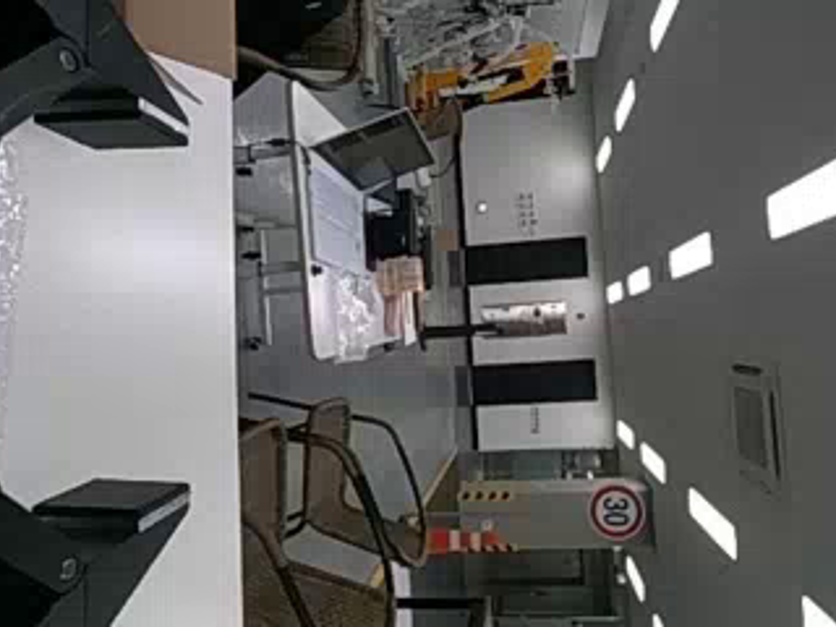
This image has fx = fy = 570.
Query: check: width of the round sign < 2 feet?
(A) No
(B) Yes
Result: (B) Yes
